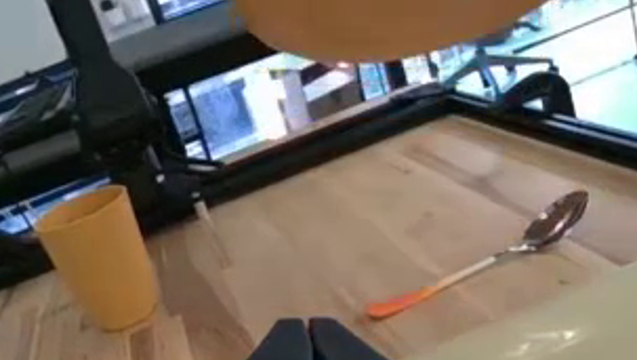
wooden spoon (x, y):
Can't see any wooden spoon.
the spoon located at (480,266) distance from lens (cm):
48.0
